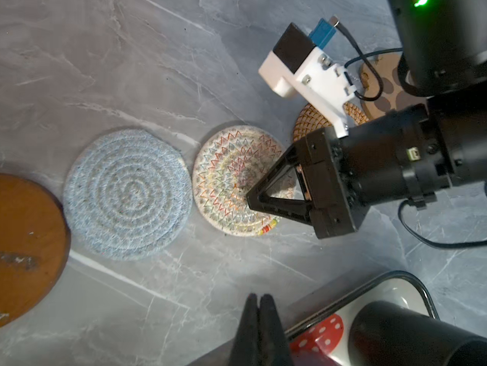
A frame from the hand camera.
Q1. How far into the scene is the grey woven coaster @ (128, 197), counting from the camera? No need to be exact.
A1. around 23 cm

Q2. Would the grey woven coaster @ (128, 197) make it through a 7 cm-wide passage?
A2. no

